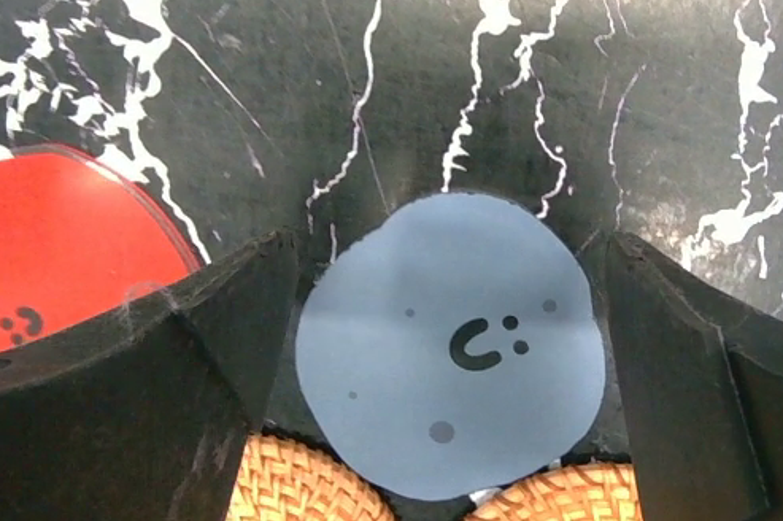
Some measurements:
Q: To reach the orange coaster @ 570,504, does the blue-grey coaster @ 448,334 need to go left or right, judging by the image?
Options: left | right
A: right
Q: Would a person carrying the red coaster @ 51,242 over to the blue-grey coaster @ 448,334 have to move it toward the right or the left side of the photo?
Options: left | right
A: right
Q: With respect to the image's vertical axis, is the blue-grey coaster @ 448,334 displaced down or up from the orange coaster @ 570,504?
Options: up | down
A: up
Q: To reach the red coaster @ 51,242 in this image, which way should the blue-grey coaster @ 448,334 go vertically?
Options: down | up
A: up
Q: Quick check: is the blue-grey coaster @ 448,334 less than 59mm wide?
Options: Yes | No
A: No
